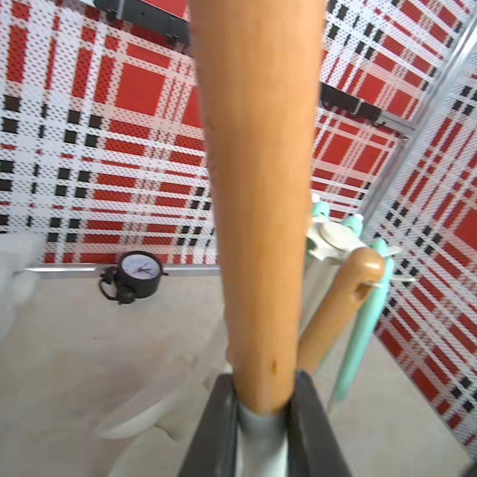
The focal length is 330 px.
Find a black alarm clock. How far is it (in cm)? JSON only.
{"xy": [135, 274], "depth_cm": 64.2}
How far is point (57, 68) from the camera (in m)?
0.484
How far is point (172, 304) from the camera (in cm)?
66.1
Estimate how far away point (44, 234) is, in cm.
62.5
